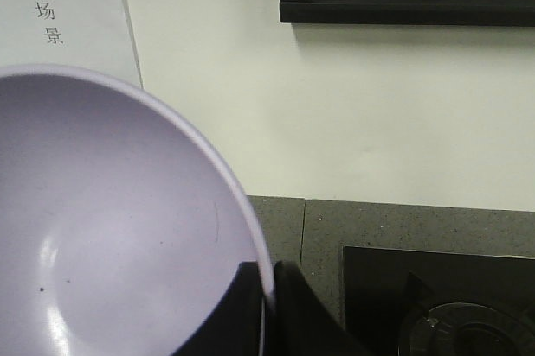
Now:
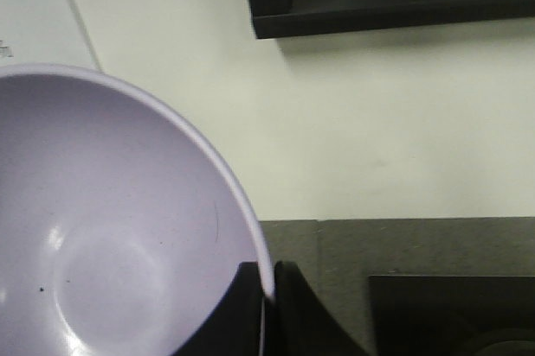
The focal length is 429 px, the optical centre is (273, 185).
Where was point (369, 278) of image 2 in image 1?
[344, 248]
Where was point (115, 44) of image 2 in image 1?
[150, 13]
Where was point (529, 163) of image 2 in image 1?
[489, 163]
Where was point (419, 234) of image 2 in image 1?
[391, 216]
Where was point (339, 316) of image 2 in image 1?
[318, 275]
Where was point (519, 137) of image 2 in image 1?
[484, 139]
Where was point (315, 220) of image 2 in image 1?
[303, 199]
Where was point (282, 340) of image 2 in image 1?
on the gripper
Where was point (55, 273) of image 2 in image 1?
moved
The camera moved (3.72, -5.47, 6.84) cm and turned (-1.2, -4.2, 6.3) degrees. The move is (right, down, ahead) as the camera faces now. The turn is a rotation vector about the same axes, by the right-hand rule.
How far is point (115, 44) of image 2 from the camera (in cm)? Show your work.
In image 1: (150, 13)
Lens distortion: small
Without the rotation = (150, 13) rotated by (1.2, 4.2, -6.3) degrees = (164, 19)
Parallax in x = 164 - 115 = 49 px
Pixels from centre = 164 - 273 = -109 px
Depth = (focal length · move right - pixels from centre · move ahead) / parallax = (429 · 3.72 - (-109) · 6.84) / 49 = (1595.88 - (-745.56)) / 49 = 2341.44 / 49 = 47.8 cm
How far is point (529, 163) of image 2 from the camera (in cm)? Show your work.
In image 1: (489, 163)
Lens distortion: small
Without the rotation = (489, 163) rotated by (1.2, 4.2, -6.3) degrees = (526, 127)
Parallax in y = 127 - 163 = -36 px
Pixels from centre = 127 - 185 = -58 px
Depth = (focal length · move down - pixels from centre · move ahead) / parallax = (429 · (-5.47) - (-58) · 6.84) / (-36) = (-2346.63 - (-396.72)) / (-36) = -1949.91 / (-36) = 54.2 cm
